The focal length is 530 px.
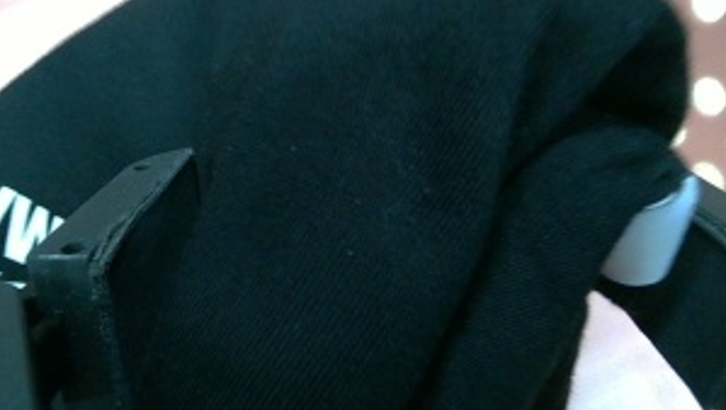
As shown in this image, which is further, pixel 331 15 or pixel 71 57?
pixel 71 57

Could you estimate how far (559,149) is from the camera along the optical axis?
0.192ft

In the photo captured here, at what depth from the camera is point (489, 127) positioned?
5.4 centimetres

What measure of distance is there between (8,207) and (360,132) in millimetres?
84

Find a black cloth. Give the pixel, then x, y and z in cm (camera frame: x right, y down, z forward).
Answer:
[387, 129], at (0.3, -0.8, 5.9)

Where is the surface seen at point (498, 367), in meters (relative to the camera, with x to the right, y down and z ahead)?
(0.015, 0.018, 0.060)

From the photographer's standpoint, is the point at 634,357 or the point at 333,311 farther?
the point at 634,357

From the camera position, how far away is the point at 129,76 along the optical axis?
4.60 inches

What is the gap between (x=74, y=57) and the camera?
0.393ft

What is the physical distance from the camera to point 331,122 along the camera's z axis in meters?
0.06

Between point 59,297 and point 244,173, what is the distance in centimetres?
2.8

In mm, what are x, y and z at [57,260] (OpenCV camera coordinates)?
(-38, 7, 64)

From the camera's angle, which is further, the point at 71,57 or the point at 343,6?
the point at 71,57

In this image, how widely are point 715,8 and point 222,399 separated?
121mm

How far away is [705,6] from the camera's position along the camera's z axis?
11.1 cm

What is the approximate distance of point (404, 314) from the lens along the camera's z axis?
56 millimetres

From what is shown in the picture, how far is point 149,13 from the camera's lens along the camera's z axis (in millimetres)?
120

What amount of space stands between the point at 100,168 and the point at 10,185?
21mm
